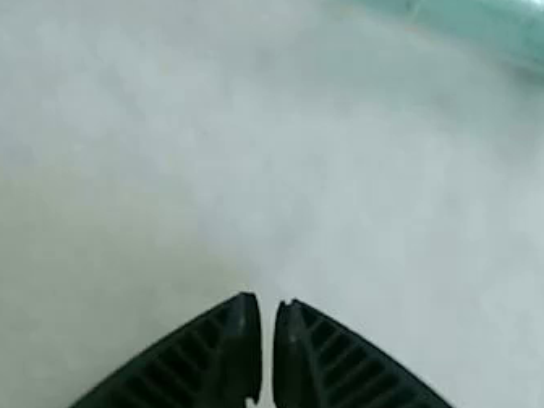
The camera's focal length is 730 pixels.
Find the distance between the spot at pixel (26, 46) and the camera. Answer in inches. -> 7.1
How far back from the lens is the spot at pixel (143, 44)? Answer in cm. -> 18.3
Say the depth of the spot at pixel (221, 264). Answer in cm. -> 17.7
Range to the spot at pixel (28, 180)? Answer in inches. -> 6.9
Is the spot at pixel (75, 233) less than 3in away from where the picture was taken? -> No
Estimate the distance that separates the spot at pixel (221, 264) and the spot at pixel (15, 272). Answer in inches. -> 1.8
